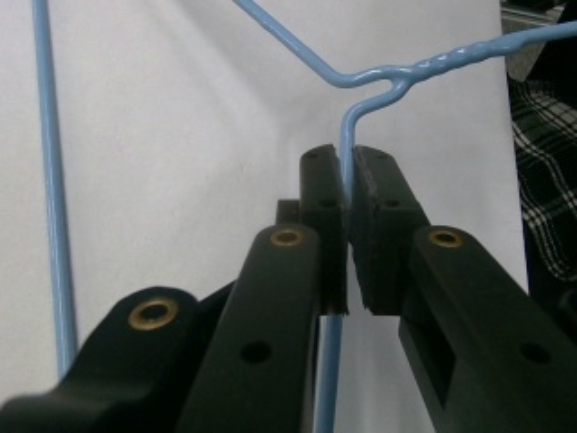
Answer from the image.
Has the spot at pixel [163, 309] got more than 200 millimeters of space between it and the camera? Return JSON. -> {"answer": false}
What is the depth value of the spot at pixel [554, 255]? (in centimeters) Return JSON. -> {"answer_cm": 21.2}
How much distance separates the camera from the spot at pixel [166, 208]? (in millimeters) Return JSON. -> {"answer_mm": 141}
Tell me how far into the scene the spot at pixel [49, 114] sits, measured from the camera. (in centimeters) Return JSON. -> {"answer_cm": 15.2}
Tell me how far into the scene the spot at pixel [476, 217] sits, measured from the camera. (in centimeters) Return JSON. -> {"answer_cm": 14.5}
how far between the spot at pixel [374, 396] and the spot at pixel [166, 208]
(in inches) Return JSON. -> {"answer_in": 3.7}
